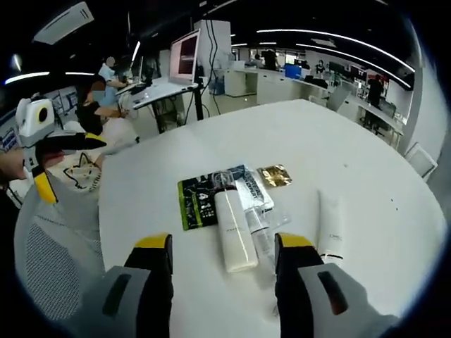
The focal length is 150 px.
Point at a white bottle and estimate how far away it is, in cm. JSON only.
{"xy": [240, 255], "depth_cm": 15.5}
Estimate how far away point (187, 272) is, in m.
0.170
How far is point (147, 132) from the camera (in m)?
1.565
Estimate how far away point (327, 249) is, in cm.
15.1
